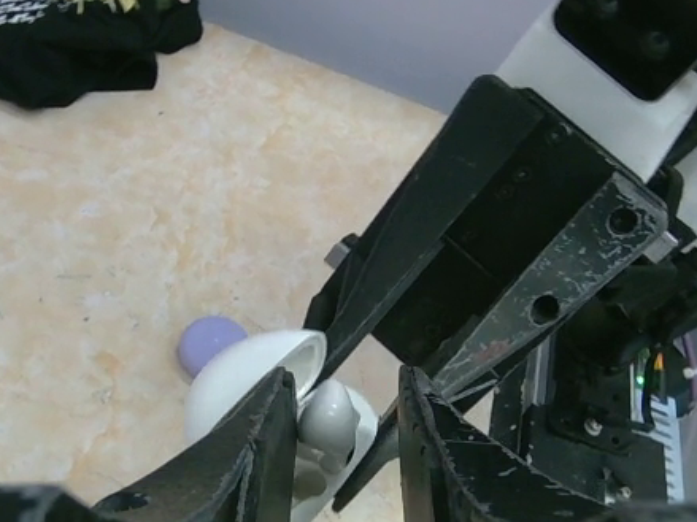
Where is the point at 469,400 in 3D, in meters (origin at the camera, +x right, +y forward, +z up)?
(0.041, 0.209, -0.048)

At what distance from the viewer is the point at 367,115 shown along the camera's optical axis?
26.46 inches

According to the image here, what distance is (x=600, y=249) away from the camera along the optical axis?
0.175m

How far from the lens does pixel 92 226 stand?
1.603ft

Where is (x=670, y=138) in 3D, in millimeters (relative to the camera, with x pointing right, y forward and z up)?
(100, 195, 38)

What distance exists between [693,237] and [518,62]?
186 millimetres

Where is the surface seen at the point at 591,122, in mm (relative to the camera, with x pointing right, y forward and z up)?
(74, 193, 42)

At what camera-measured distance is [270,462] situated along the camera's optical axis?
9.2 centimetres

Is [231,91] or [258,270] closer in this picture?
[258,270]

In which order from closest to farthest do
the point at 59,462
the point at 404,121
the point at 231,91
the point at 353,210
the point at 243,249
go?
the point at 59,462
the point at 243,249
the point at 353,210
the point at 231,91
the point at 404,121

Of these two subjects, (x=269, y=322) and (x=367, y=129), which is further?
(x=367, y=129)

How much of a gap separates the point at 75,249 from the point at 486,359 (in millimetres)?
389

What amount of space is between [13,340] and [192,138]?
25.0 cm

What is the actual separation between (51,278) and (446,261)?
1.136 ft

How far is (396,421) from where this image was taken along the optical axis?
0.165 m

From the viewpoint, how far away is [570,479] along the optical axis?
1.468ft

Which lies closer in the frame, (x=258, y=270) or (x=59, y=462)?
(x=59, y=462)

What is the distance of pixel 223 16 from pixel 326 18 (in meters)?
0.124

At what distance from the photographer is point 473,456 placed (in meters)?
0.091

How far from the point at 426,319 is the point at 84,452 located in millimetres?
268

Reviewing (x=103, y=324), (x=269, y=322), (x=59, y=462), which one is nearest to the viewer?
(x=59, y=462)

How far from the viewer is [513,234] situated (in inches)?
7.86

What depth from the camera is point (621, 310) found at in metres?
0.461
